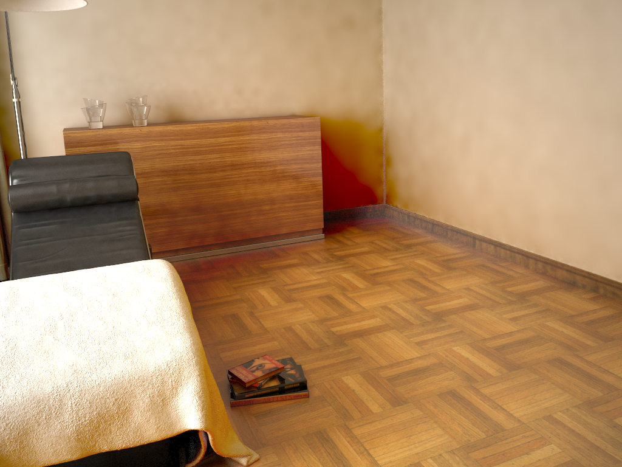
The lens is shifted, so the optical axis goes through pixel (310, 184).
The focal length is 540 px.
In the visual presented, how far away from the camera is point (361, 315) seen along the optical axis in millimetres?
2606

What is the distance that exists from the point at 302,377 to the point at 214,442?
21.5 inches

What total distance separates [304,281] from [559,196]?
4.91 feet

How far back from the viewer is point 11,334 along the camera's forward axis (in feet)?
4.90

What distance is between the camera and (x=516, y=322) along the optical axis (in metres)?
2.47

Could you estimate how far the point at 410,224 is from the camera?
4.31 meters

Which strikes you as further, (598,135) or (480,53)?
(480,53)

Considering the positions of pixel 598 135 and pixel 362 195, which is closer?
pixel 598 135

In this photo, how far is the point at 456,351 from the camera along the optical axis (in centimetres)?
222

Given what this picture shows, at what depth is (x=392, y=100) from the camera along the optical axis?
172 inches

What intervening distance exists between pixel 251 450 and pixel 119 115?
268 cm

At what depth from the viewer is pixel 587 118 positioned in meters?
2.73

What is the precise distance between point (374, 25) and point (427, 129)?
1026 millimetres

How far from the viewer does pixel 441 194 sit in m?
3.91

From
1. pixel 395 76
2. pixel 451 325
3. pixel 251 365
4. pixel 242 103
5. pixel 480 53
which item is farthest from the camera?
pixel 395 76

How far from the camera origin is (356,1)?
4277 millimetres

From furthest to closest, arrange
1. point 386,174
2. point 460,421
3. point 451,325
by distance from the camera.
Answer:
1. point 386,174
2. point 451,325
3. point 460,421

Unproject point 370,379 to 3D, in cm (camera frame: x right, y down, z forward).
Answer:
(22, 74, 204)

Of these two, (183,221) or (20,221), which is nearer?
(20,221)

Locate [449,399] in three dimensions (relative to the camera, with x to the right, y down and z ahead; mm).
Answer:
(488, 753, 1885)

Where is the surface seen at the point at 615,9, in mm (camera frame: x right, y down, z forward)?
(1437, -830, 2536)

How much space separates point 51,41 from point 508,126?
2.94 meters

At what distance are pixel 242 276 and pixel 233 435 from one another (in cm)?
163
